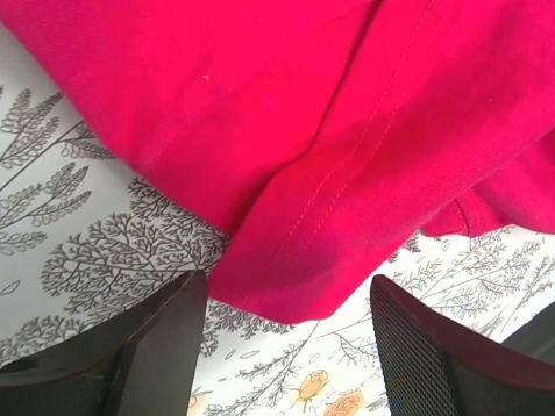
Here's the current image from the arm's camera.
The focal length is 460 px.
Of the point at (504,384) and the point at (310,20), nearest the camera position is the point at (504,384).
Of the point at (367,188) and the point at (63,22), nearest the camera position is the point at (63,22).
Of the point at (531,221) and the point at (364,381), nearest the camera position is the point at (531,221).
